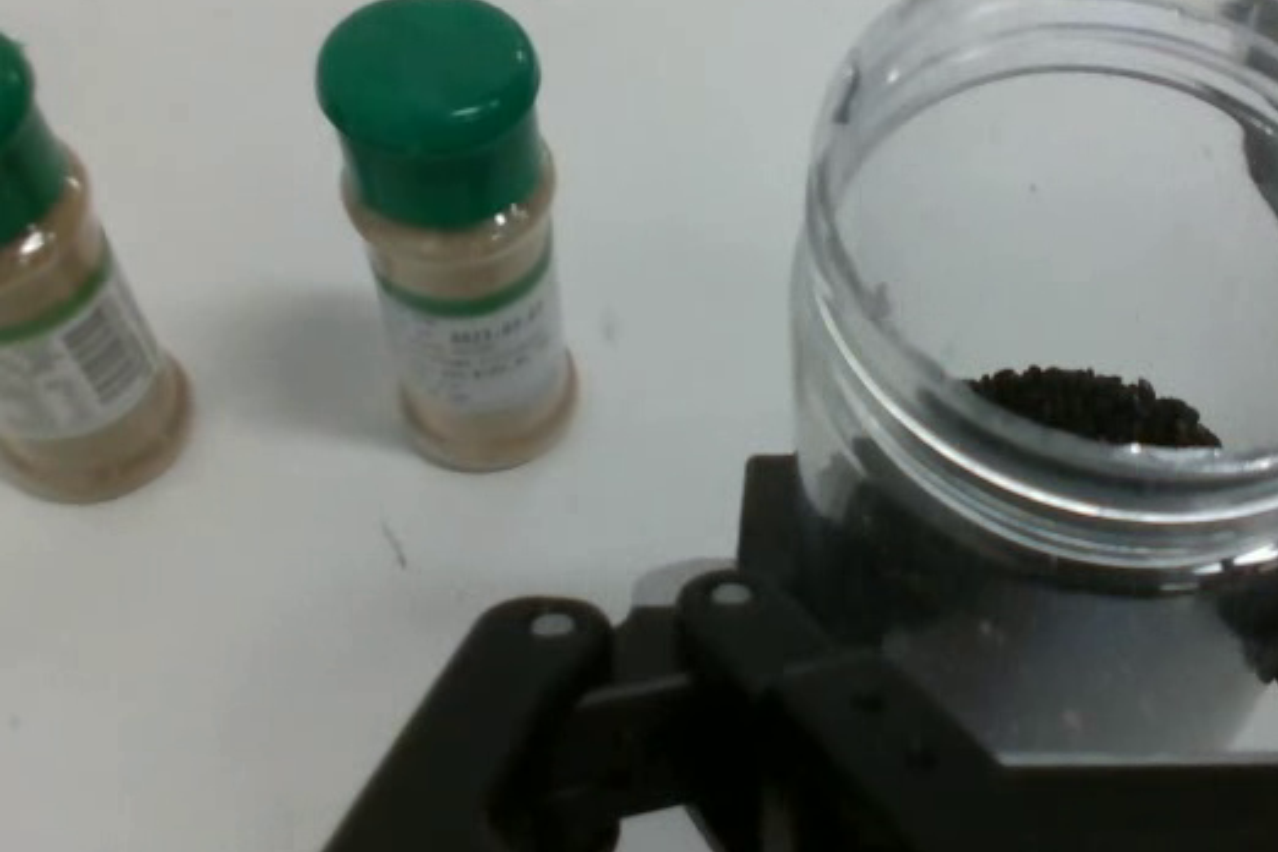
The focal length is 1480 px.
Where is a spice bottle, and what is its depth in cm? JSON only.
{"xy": [427, 79], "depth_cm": 24.2}
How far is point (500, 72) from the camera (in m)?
0.24
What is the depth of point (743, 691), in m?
0.13
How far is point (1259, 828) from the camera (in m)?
0.11
